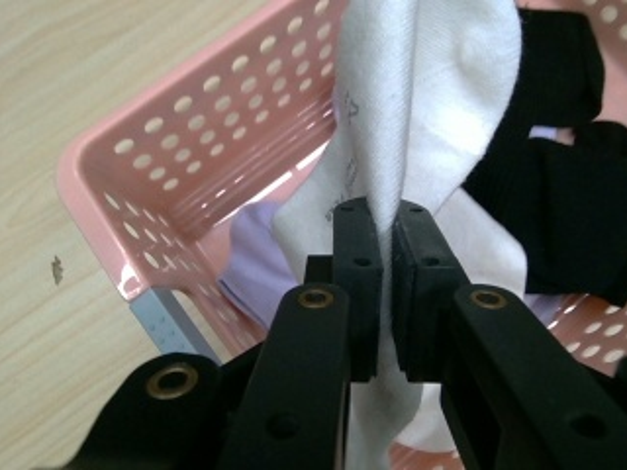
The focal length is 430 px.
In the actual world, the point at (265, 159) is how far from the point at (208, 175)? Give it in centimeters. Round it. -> 3 cm
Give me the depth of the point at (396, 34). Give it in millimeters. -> 89 mm
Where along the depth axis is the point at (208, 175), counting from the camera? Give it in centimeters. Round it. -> 24 cm
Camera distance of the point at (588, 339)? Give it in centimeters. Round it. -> 19 cm
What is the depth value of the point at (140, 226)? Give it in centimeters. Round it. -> 19 cm
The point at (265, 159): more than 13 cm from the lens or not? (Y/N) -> Y
